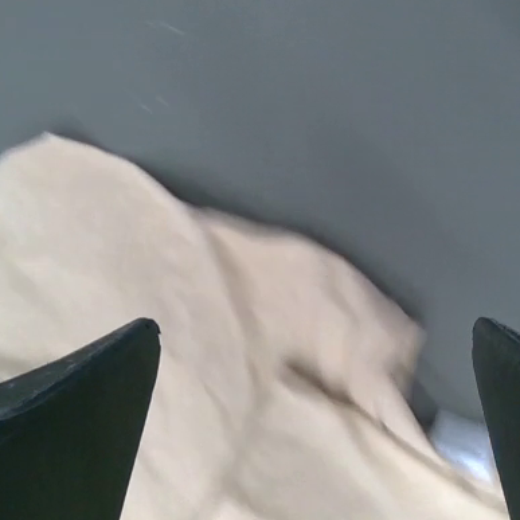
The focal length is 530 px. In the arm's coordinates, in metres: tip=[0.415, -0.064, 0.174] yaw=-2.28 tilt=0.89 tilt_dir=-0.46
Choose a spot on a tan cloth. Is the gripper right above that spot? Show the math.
Tan cloth: pixel (288, 462)
Going straight down, the gripper lands at: (399, 289)
Offset right in the image: about -0.061 m
Offset up in the image: about -0.101 m
Image right, in the arm's axes = (cos(yaw), sin(yaw)) = (cos(-2.28), sin(-2.28)) = (-0.651, -0.759)
Image up, in the arm's axes = (-sin(yaw), cos(yaw)) = (0.759, -0.651)
Move = offset right * image right + offset up * image up = -0.061 * (-0.651, -0.759) + (-0.101) * (0.759, -0.651) = (-0.037, 0.112) m
Target = tip + move = (0.415, -0.064) + (-0.037, 0.112) = (0.378, 0.048) m
Distance to move = sqrt((-0.037)^2 + 0.112^2) = 0.118 m
Lined up (within 0.02 m)? 0.118 >= 0.02, so no
